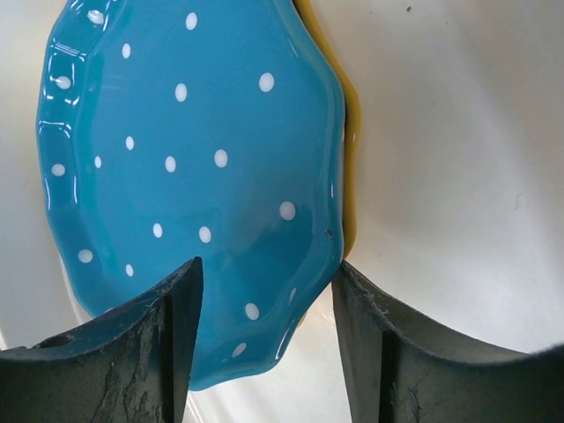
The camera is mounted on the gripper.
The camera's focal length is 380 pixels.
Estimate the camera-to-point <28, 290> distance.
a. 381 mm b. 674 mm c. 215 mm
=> c.
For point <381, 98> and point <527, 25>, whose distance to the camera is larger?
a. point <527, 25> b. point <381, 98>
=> b.
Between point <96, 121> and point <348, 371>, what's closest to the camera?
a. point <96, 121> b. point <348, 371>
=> b.
